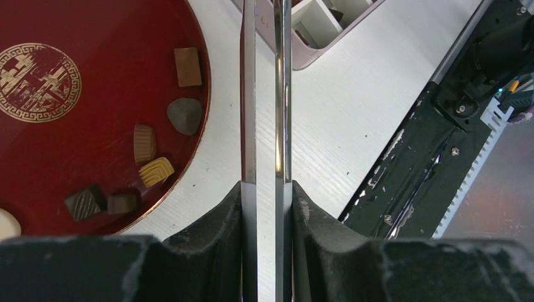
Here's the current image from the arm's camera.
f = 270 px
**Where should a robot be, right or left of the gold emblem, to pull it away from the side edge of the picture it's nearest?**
right

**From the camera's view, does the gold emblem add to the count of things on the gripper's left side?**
yes

